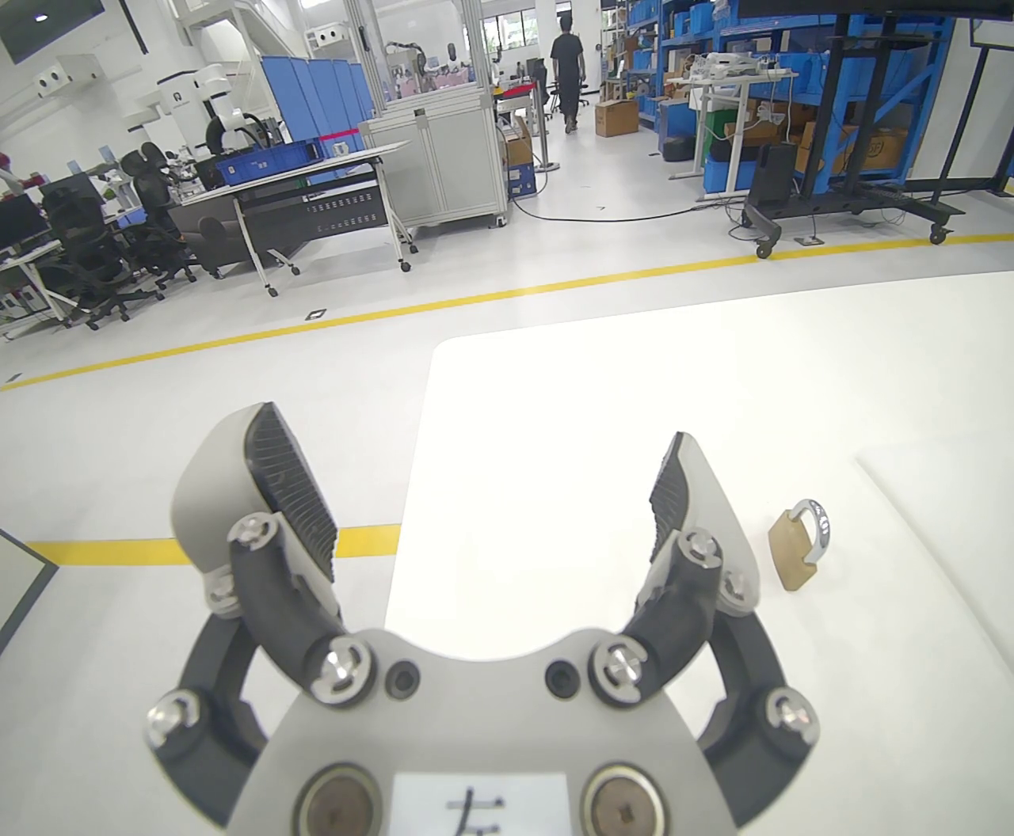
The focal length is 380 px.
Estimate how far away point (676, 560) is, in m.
0.080
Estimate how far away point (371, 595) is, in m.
1.015
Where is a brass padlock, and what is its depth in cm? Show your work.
Pixel: (794, 552)
Edges: (790, 510), (813, 574)
Size in the image = √((813 - 790)² + (574 - 510)²) = 68 px
Real size ≈ 4.2 cm
Depth = focal length × real size / size in the image = 380 × 4.2 / 68 = 23.5 cm
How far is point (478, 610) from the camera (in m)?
0.274
